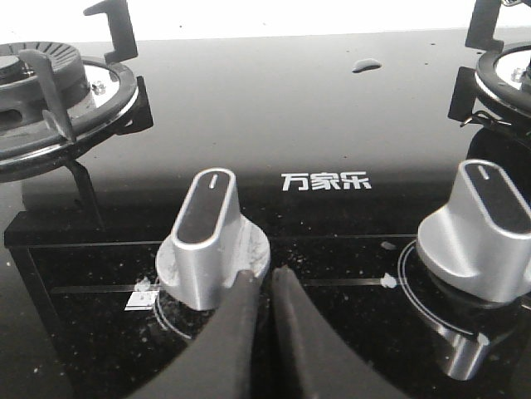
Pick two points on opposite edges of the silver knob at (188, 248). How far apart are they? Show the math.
True size: about 4.0 cm
Edge pixels: (156, 266), (247, 219)
Size in pixels = sqrt((247 - 156)^2 + (266 - 219)^2) = 102 px
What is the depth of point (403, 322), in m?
0.154
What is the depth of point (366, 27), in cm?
52.8
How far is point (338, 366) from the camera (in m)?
0.064
